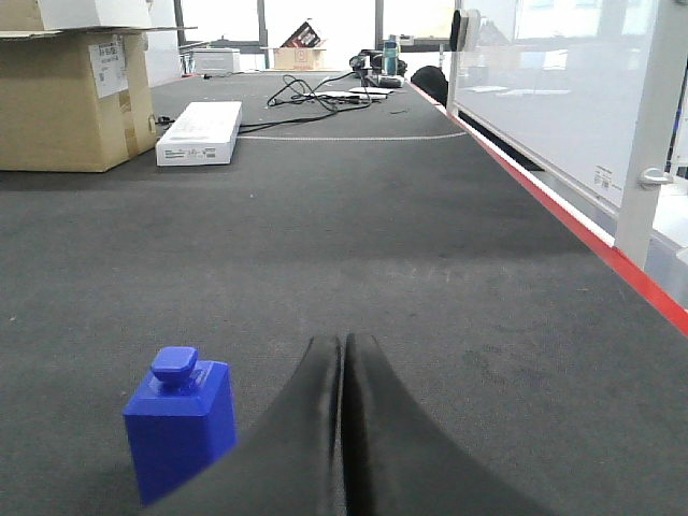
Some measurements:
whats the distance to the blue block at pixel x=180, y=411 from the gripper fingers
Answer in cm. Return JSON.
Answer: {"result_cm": 18.5}
